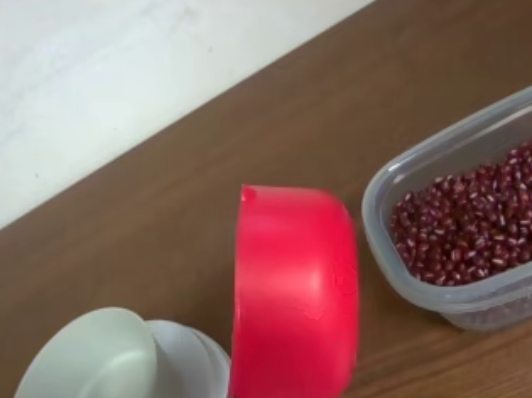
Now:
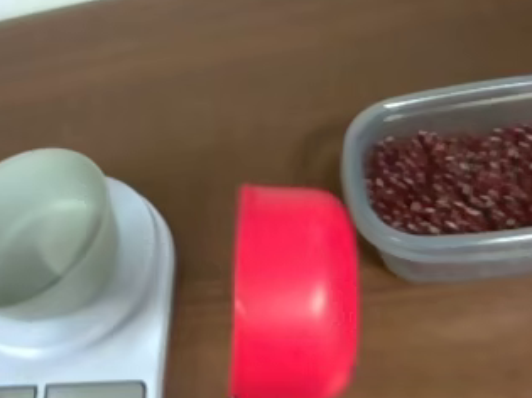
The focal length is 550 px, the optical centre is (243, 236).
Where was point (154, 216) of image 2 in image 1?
[206, 343]
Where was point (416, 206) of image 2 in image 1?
[455, 254]
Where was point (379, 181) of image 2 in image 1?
[409, 241]
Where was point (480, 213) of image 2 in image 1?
[525, 239]
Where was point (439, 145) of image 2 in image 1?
[459, 186]
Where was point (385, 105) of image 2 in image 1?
[392, 166]
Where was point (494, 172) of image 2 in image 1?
[525, 194]
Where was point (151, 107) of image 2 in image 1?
[182, 239]
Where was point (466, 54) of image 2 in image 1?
[461, 90]
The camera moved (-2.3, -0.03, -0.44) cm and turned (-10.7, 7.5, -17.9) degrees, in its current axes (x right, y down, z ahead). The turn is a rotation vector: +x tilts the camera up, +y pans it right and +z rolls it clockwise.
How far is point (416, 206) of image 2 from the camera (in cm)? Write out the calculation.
Same point in image 1: (455, 254)
Lens distortion: small
With the camera's turn undone = (455, 254) rotated by (10.7, -7.5, 17.9) degrees = (378, 205)
Shift in x = 378 − 416 = -38 px
Pixels from centre = 378 − 243 = 135 px
Depth = (focal length × move right − pixels from centre × move ahead) / shift = (550 × (-2.3) − 135 × (-0.44)) / (-38) = (-1265 − (-59.4)) / (-38) = -1205.6 / (-38) = 31.7 cm
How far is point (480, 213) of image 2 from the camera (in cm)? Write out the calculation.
Same point in image 1: (525, 239)
Lens distortion: small
With the camera's turn undone = (525, 239) rotated by (10.7, -7.5, 17.9) degrees = (443, 211)
Shift in x = 443 − 480 = -37 px
Pixels from centre = 443 − 243 = 200 px
Depth = (focal length × move right − pixels from centre × move ahead) / shift = (550 × (-2.3) − 200 × (-0.44)) / (-37) = (-1265 − (-88)) / (-37) = -1177 / (-37) = 31.8 cm
